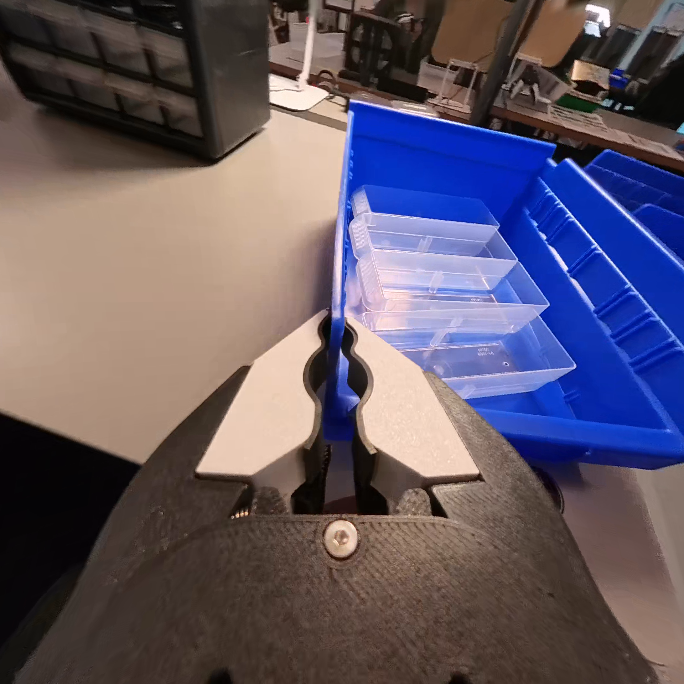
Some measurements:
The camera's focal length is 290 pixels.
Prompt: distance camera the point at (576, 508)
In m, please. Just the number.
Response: 0.180

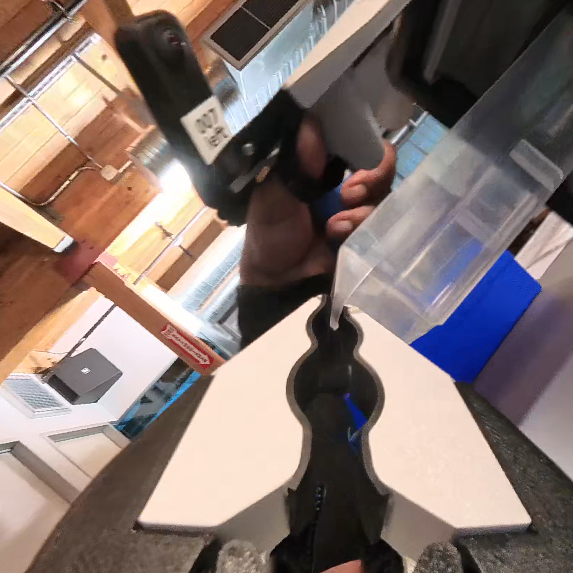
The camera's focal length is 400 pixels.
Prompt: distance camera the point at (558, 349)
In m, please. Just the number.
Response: 0.293

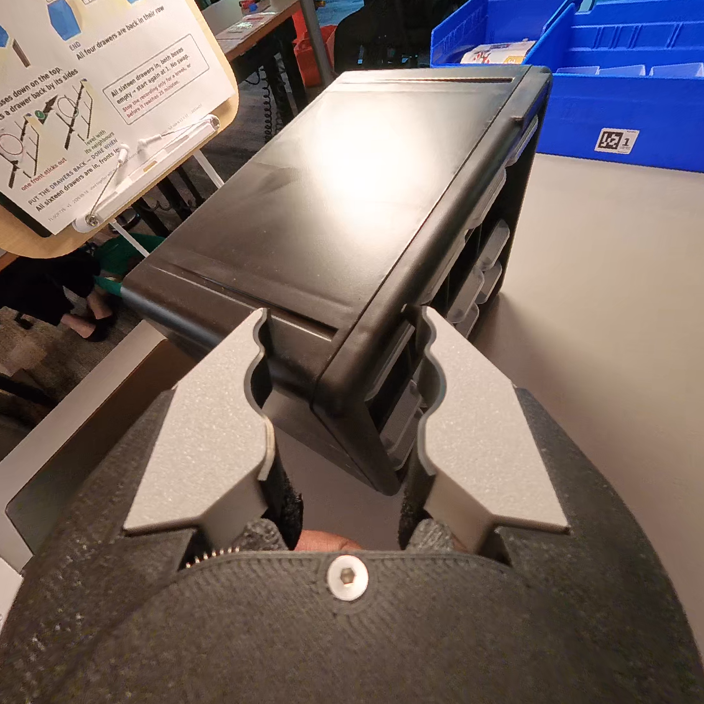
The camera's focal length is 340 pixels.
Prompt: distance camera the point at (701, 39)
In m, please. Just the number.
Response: 0.459

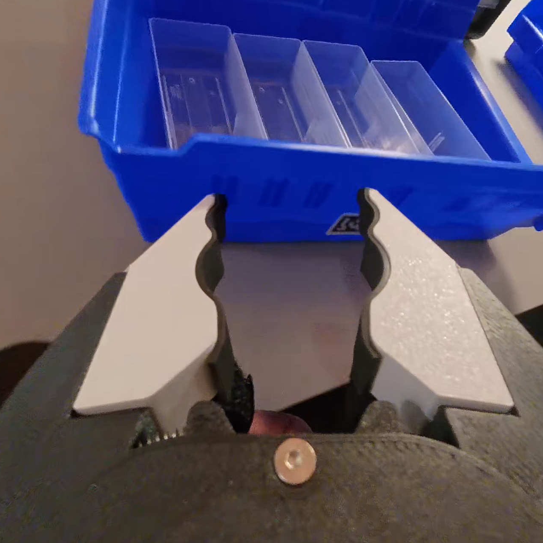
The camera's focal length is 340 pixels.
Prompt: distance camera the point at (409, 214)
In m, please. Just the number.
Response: 0.197

